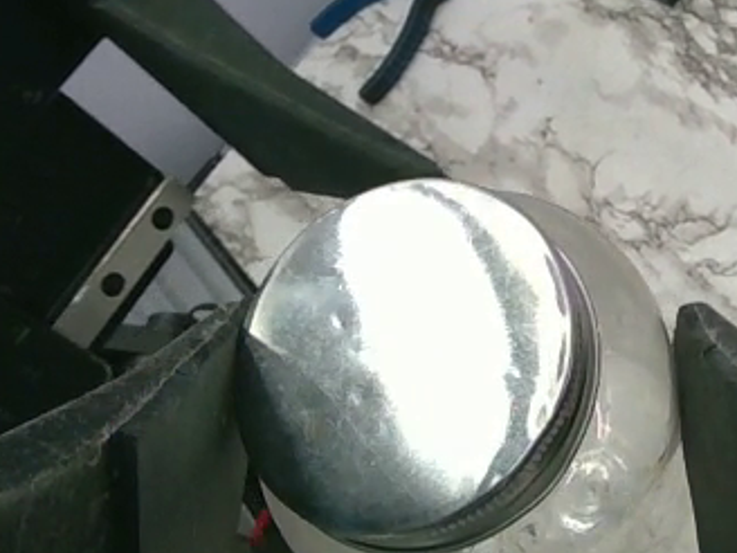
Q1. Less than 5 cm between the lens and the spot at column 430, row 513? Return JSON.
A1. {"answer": false}

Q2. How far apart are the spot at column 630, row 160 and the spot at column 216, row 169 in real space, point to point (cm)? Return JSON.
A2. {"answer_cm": 36.7}

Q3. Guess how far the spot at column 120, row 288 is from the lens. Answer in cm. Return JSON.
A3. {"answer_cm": 23.0}

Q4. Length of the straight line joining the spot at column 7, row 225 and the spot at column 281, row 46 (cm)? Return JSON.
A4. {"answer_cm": 59.0}

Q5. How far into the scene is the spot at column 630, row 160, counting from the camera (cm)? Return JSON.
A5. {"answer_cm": 51.3}

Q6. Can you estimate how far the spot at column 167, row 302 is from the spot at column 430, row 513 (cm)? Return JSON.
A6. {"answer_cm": 62.1}

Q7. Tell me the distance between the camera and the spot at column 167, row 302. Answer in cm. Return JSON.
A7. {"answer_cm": 71.6}

